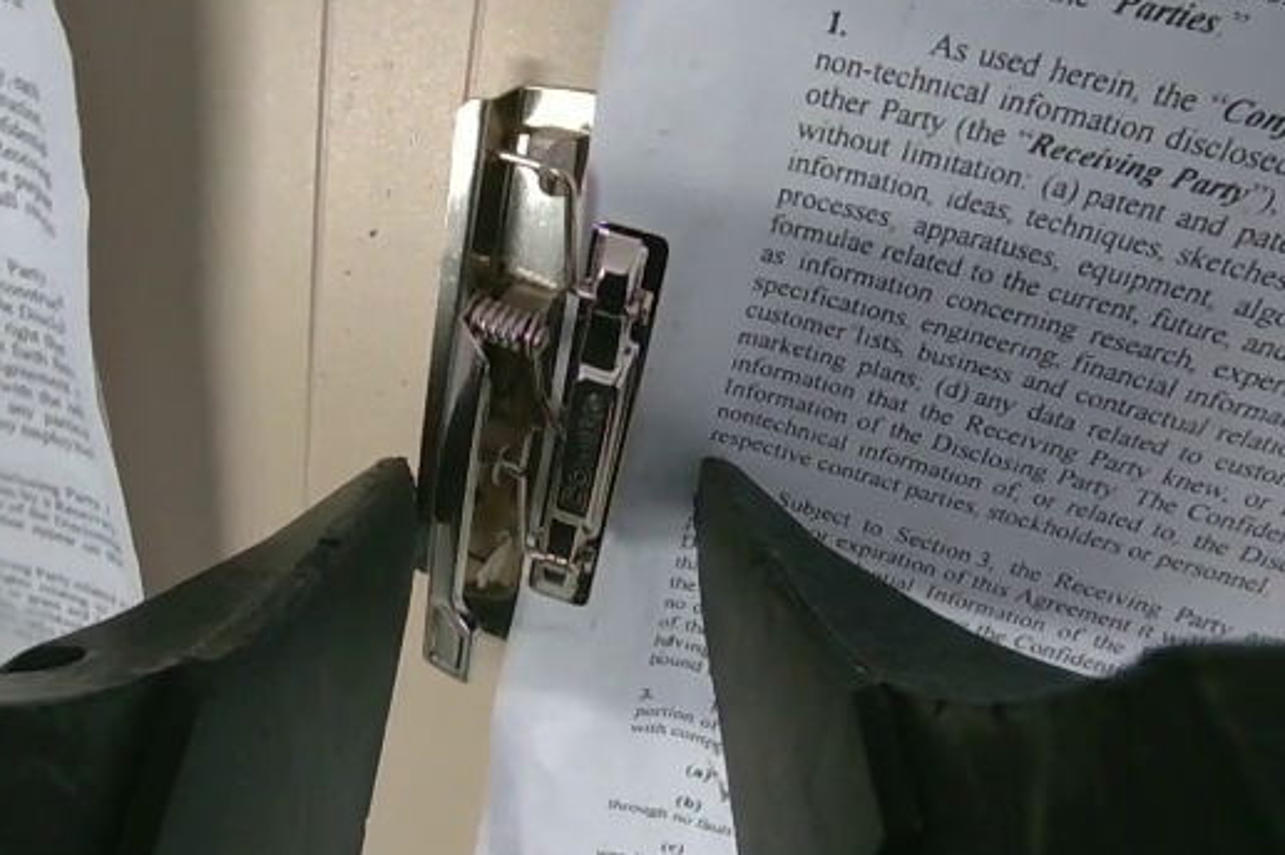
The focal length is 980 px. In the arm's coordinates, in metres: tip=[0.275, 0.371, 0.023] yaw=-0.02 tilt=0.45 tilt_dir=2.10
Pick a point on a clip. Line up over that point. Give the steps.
Clip: at (545, 324)
Spot straight below the gripper: (554, 484)
Gap right in the image ≈ -0.001 m
Gap up in the image ≈ 0.028 m
Image right, in the arm's axes = (cos(yaw), sin(yaw)) = (cos(-0.02), sin(-0.02)) = (1.000, -0.020)
Image up, in the arm's axes = (-sin(yaw), cos(yaw)) = (0.020, 1.000)
Move = gap right × image right + gap up × image up = -0.001 × (1.000, -0.020) + 0.028 × (0.020, 1.000) = (0.000, 0.028) m
New position = tip + move = (0.275, 0.371) + (0.000, 0.028) = (0.275, 0.399) m
Distance to move = √(0.000² + 0.028²) = 0.028 m
Lined up to begin with (within 0.02 m)? 0.028 ≥ 0.02, so no
